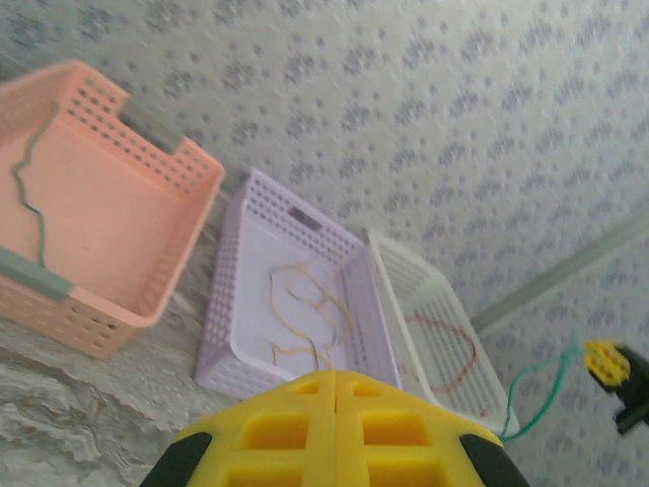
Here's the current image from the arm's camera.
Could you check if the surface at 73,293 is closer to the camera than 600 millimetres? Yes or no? Yes
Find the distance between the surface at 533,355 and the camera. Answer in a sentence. Along the camera's viewing axis, the surface at 533,355 is 862 millimetres out.
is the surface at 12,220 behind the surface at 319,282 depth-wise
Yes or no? No
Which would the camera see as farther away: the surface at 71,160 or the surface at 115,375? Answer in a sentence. Measured from the camera, the farther of the surface at 71,160 and the surface at 115,375 is the surface at 71,160.
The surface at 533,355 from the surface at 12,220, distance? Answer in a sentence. A straight line from the surface at 533,355 to the surface at 12,220 would be 931 millimetres long.
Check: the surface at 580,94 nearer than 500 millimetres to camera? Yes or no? No
